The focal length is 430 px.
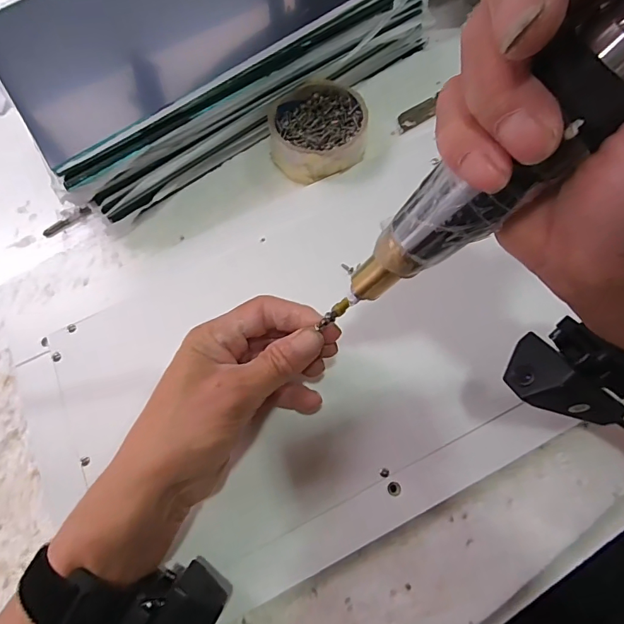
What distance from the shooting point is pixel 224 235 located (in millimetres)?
360

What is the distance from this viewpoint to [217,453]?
0.23 metres

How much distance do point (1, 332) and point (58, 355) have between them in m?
0.06

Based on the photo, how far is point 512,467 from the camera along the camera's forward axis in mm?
309

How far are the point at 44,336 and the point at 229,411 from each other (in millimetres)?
194

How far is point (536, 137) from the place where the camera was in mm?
120

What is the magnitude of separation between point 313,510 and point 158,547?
96 millimetres

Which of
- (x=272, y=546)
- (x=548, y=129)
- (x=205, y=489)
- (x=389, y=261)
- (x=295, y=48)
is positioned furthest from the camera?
(x=295, y=48)

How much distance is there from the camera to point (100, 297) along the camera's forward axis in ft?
1.14

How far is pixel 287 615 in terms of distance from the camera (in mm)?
283

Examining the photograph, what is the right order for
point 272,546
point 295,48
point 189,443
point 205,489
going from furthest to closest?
point 295,48 → point 272,546 → point 205,489 → point 189,443

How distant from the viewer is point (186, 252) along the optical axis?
1.168ft

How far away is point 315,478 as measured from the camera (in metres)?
0.29

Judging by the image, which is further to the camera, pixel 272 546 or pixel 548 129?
pixel 272 546

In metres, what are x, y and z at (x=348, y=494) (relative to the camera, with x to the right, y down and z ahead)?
(0.023, 0.118, 0.291)

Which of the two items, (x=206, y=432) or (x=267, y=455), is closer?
(x=206, y=432)

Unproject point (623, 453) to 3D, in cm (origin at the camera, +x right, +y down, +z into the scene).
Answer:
(21.6, 9.7, 31.4)

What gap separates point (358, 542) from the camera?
0.29 meters

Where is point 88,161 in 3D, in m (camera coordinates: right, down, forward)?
(-0.168, -0.113, 0.309)

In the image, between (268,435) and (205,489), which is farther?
(268,435)

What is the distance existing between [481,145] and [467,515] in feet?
0.84

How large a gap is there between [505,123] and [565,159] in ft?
0.08

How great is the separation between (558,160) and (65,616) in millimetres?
281
